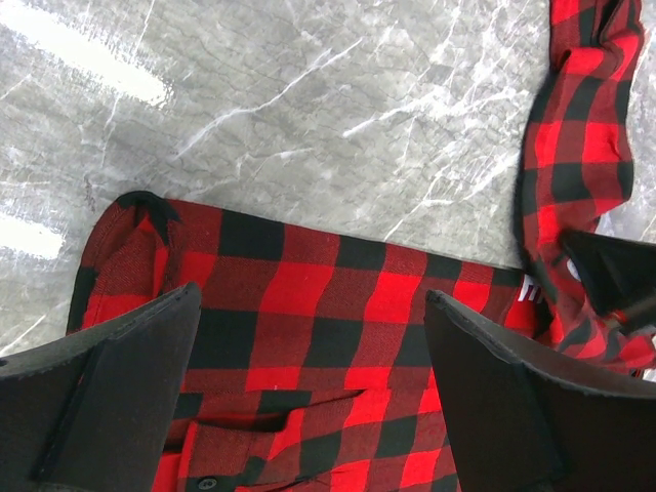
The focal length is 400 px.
Prompt: What's the z-distance of the spot at <83, 382> from the camera? Measure in millimetres.
Response: 79

Prompt: Would you say the spot at <393, 81> or the spot at <566, 234> is farther from the camera?
Response: spot at <566, 234>

Prompt: How much greater is the camera distance to the spot at <358, 338> than to the spot at <180, 303>? Measure in millimetres.
Response: 163

Prompt: What depth would a depth sensor at the camera report for the spot at <68, 64>? Measure in millimetres.
Response: 181

Prompt: What depth would a depth sensor at the camera report for the spot at <346, 38>? Measure in millimetres.
Response: 237

Prompt: Please give distance of the spot at <83, 382> from the spot at <180, 303>. Measure in millimetres.
Response: 52

